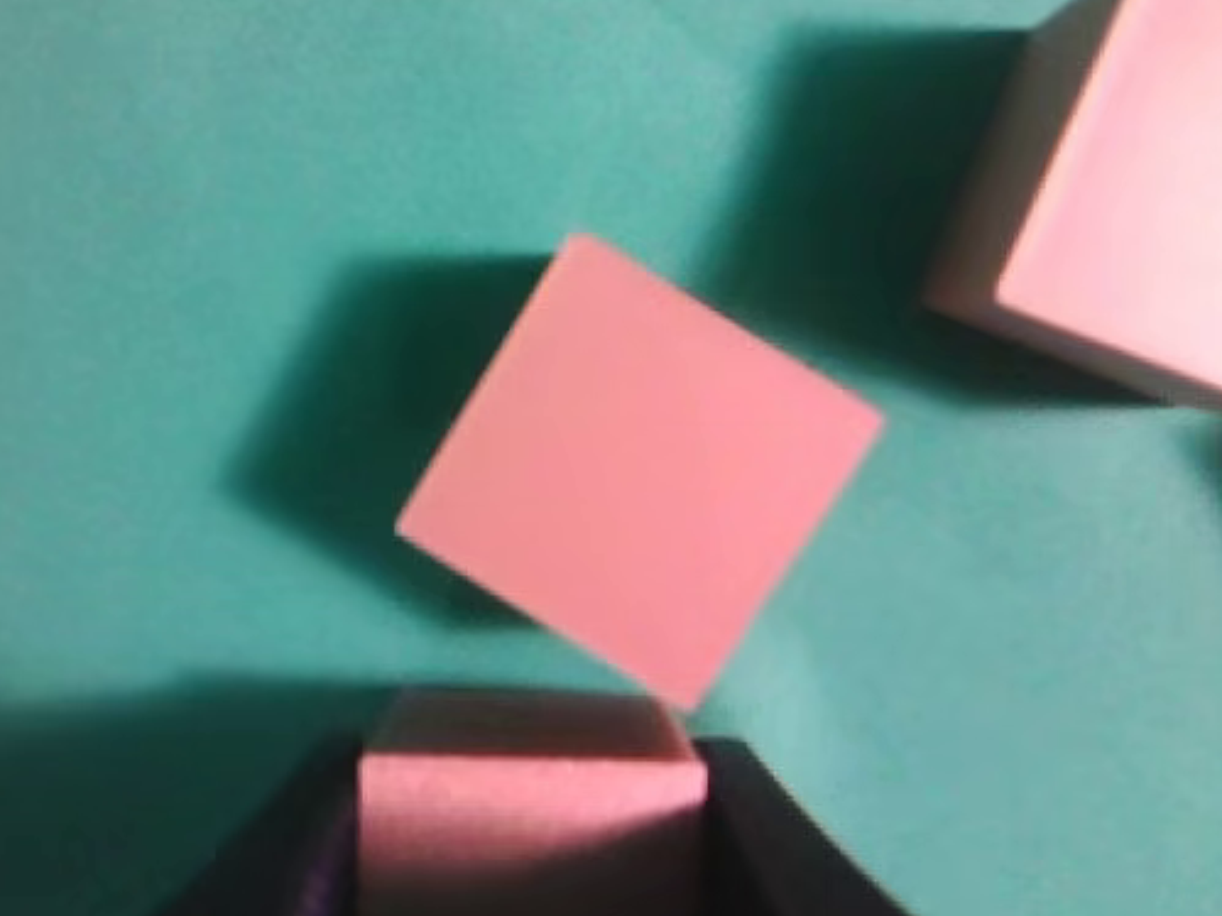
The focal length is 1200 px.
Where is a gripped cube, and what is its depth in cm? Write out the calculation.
Location: (525, 885)
Endpoints: (358, 892), (694, 892)
Apparent size = 694 - 358 = 336 px
Real size ≈ 2.9 cm
Distance = focal length * real size / apparent size = 1200 * 2.9 / 336 = 10.4 cm
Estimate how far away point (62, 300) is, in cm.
13.3
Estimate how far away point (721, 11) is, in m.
0.125
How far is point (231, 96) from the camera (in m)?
0.130
